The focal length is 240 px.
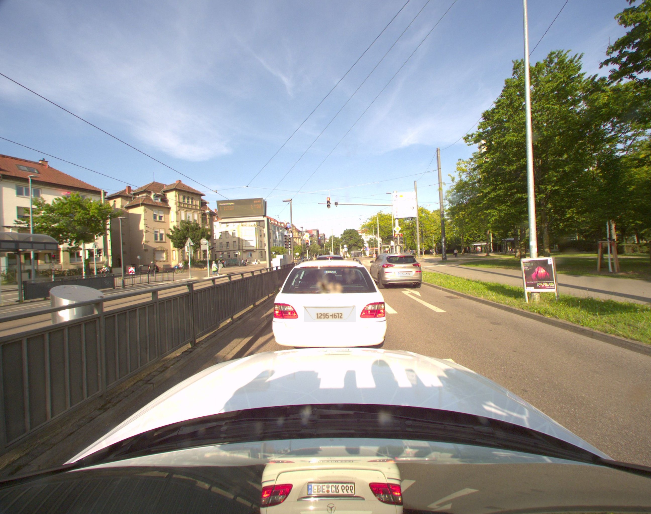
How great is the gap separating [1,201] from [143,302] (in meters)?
47.1

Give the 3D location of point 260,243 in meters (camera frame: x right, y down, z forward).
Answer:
(-22.63, -4.05, 79.63)

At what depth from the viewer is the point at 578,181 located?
14.7 meters

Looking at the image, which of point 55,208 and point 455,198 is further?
point 55,208

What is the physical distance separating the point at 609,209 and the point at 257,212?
49.2 feet

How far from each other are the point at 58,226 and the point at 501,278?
41327mm

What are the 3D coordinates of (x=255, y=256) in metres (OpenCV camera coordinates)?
(-23.39, 0.39, 76.45)

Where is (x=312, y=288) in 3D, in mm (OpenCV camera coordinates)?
(-252, 469, 3467)

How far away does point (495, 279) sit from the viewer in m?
10.9

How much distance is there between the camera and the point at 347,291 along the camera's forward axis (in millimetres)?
3426

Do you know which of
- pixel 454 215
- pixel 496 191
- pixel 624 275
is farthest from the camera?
pixel 454 215

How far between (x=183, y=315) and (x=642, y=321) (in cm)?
778

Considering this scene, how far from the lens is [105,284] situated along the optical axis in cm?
1490

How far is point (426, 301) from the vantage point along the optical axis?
7.89 meters

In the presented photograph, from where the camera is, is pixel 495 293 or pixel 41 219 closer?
pixel 495 293

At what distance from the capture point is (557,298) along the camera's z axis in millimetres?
6513

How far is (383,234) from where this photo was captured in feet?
222

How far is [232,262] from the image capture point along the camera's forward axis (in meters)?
76.1

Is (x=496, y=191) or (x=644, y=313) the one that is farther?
(x=496, y=191)

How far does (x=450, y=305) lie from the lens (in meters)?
7.31

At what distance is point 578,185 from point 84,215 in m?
43.5

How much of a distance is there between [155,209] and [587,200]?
56.8m

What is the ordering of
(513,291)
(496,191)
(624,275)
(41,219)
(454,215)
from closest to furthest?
(513,291), (624,275), (496,191), (454,215), (41,219)
